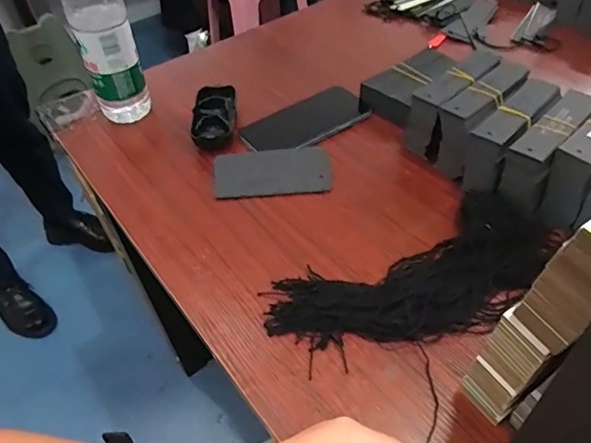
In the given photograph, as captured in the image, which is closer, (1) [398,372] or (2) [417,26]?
(1) [398,372]

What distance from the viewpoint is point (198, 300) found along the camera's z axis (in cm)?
41.4

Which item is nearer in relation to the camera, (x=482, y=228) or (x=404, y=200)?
(x=482, y=228)

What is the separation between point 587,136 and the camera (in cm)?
44.4

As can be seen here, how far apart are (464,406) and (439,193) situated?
21.9 cm

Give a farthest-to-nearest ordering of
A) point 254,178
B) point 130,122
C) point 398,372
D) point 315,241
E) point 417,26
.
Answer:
1. point 417,26
2. point 130,122
3. point 254,178
4. point 315,241
5. point 398,372

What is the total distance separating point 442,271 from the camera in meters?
0.41

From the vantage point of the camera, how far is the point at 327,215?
0.49 meters

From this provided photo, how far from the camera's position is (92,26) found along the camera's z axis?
1.704ft

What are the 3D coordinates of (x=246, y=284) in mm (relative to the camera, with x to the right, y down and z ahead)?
(-44, 57, 423)

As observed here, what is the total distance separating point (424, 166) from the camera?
0.52 meters

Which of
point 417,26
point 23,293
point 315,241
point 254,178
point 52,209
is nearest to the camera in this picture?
point 315,241

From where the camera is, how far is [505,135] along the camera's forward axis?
1.460 feet

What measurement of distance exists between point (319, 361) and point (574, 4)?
671 millimetres

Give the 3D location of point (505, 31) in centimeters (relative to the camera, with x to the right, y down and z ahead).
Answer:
(32.2, -29.3, 72.7)

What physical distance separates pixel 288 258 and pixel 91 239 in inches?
43.32

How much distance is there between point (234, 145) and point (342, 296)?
0.26m

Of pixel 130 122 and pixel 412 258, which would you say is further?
pixel 130 122

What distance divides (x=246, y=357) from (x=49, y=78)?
1.72 metres

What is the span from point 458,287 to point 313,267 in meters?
0.13

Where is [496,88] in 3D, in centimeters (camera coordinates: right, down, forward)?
(21.2, -14.0, 49.9)

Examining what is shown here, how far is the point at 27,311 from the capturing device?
3.941ft

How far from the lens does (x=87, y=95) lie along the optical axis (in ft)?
2.14
